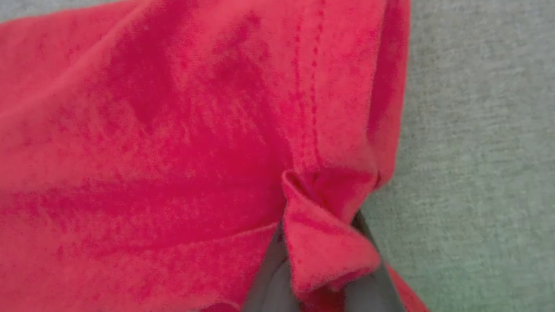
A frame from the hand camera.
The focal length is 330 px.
depth reading for the garment at (99, 144) (centimetres):
10
closer: the spot at pixel (531, 291) or the spot at pixel (162, 288):
spot at pixel (531, 291)
the spot at pixel (547, 189) range from camera (centimetres):
8
